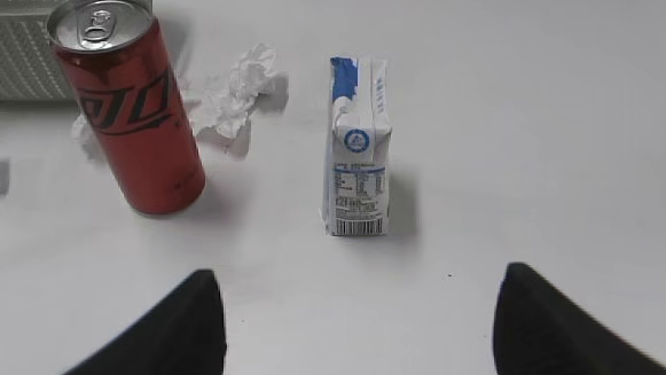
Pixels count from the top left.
**Along the gripper's forward direction, how far do the fingertips have left to the can at (106,38)?**
20.0cm ahead.

**Is the can at (106,38) located at the right of the gripper, in this picture? Reply YES or NO.**
NO

**The can at (106,38) relative to the end effector axis, up/down, as seen from the wrist camera?**
It's 2.7cm up.

